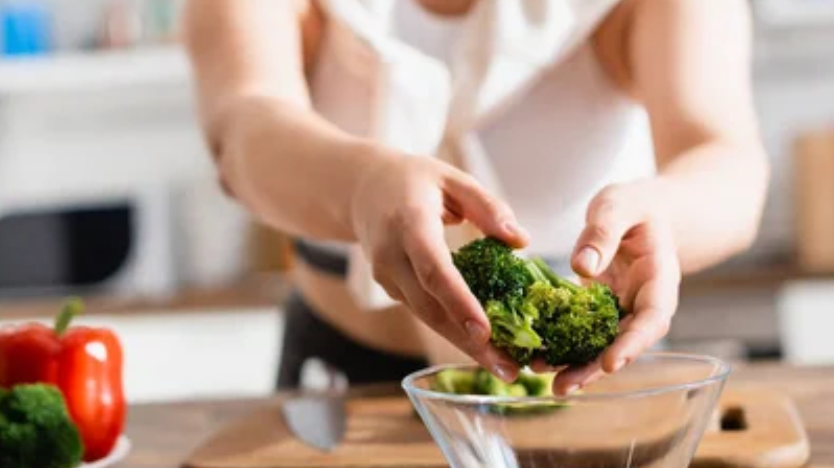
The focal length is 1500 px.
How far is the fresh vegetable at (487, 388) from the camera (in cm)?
105.1
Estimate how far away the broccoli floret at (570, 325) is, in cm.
87.4
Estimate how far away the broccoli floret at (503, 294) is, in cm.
89.3
